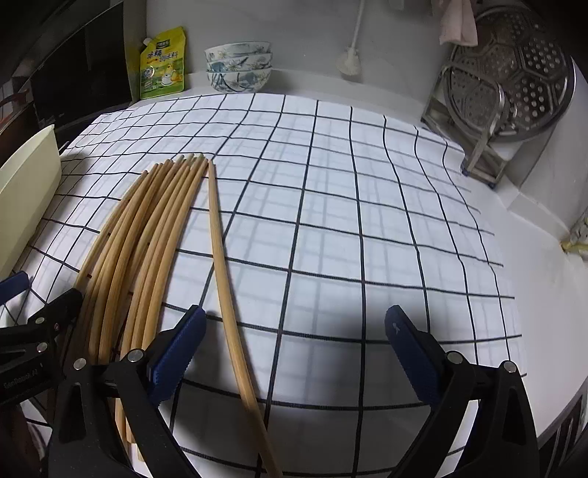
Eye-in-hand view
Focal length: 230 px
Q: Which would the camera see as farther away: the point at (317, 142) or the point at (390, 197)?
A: The point at (317, 142) lies farther out.
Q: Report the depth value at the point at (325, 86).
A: I'd say 37.0 cm.
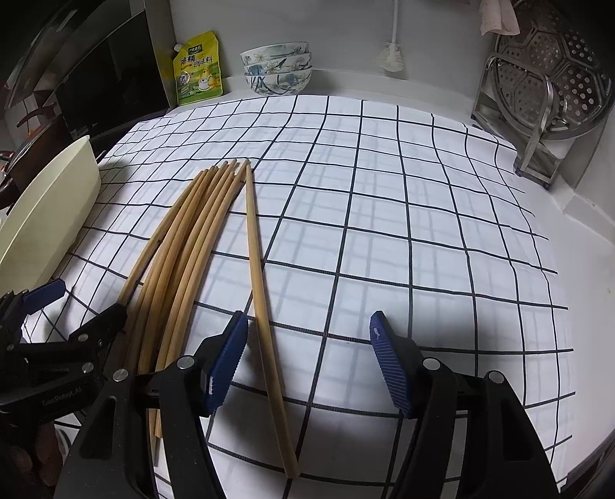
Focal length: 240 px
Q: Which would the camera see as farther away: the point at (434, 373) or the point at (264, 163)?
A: The point at (264, 163) lies farther out.
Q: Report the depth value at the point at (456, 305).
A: I'd say 12.5 cm.
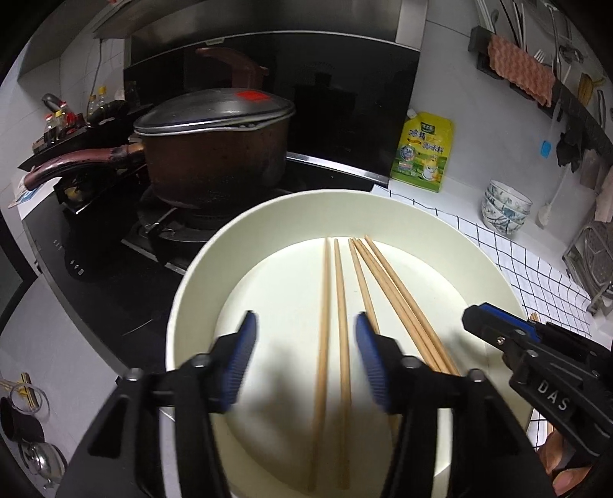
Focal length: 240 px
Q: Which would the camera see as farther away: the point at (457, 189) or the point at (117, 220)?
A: The point at (457, 189) lies farther out.
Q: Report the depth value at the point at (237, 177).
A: I'd say 21.1 cm.
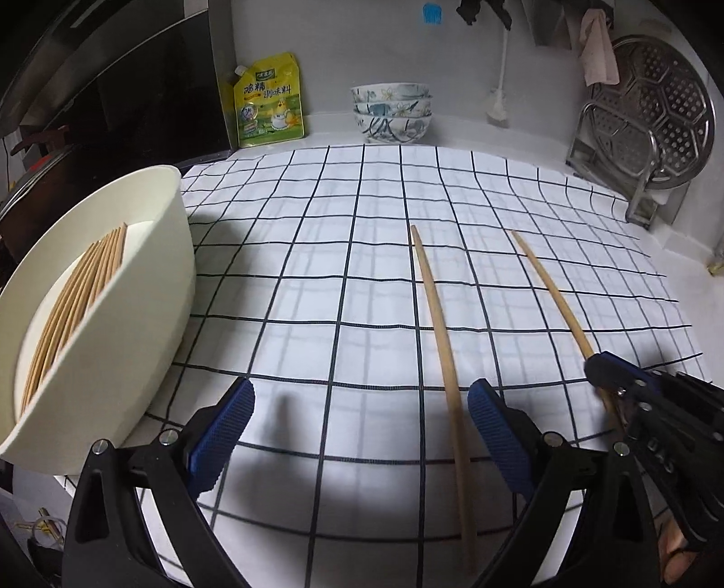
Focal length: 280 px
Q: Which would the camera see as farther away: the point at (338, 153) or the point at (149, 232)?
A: The point at (338, 153) lies farther out.
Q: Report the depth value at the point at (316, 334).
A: I'd say 15.8 cm.
